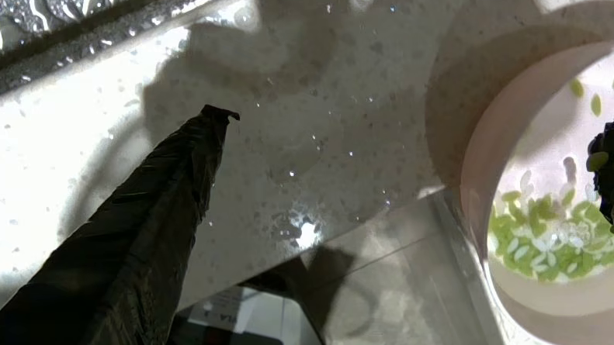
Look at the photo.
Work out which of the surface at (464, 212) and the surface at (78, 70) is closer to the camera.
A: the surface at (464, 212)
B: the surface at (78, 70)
B
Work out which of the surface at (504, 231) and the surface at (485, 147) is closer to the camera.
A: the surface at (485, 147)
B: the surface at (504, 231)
A
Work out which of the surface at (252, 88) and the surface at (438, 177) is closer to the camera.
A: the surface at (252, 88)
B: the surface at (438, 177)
A
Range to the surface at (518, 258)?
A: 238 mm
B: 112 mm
A
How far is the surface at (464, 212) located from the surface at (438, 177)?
19 mm
